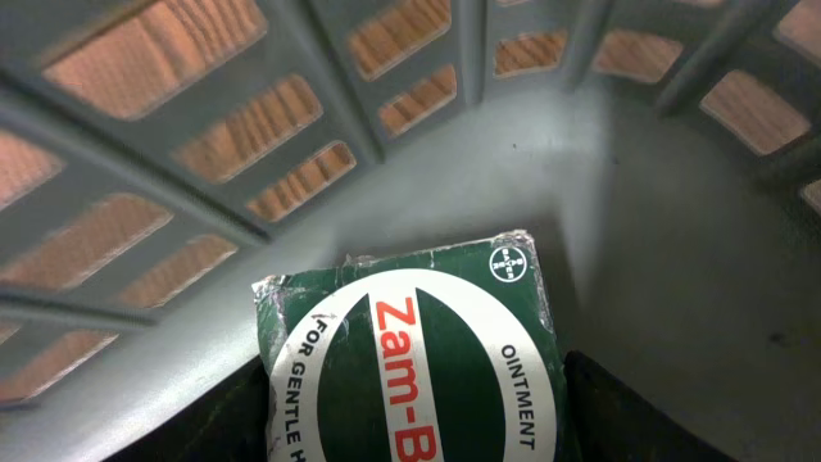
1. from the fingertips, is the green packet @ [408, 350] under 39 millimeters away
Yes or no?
yes
